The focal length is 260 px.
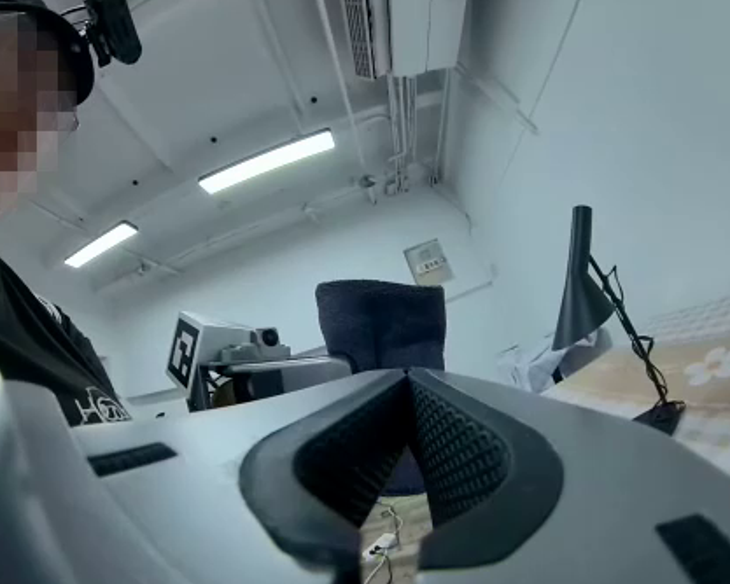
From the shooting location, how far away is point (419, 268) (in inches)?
119.24

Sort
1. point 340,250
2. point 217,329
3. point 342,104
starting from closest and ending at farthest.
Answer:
point 217,329, point 342,104, point 340,250

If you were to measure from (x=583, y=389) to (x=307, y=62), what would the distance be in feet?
9.05

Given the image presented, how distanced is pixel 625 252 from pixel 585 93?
858 millimetres

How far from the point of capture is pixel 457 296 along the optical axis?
114.02 inches

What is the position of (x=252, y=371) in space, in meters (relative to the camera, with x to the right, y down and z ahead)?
(-0.083, 0.060, 0.195)

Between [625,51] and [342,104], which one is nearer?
[625,51]

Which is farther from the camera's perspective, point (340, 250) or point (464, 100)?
point (340, 250)

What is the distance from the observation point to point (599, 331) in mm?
1378

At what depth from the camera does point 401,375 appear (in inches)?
4.32

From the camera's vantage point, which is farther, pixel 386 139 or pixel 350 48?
pixel 386 139

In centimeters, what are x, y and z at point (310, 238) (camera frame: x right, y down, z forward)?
(-69.6, -65.9, 330.4)

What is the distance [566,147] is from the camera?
1077 millimetres

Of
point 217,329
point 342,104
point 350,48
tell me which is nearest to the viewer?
point 217,329

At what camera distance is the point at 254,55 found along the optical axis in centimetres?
152.4

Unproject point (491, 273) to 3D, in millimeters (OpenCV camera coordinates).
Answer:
(1448, -179, 2833)

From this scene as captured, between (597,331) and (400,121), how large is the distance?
245.5 centimetres

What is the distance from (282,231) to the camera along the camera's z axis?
3.39 metres

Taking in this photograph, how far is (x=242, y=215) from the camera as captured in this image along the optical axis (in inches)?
122.21

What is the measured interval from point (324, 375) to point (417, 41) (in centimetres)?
200.7

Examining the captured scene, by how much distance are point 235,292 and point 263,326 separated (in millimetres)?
599

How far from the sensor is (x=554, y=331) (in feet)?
6.43

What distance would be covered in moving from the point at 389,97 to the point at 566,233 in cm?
184.2
